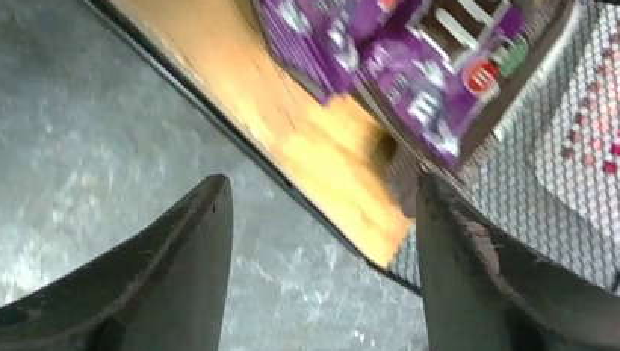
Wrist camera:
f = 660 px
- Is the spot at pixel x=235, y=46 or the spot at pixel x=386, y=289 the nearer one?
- the spot at pixel x=235, y=46
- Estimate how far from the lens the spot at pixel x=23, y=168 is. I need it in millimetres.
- 154 millimetres
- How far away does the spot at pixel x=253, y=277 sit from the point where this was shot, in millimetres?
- 235 millimetres
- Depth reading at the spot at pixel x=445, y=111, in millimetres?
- 207 millimetres
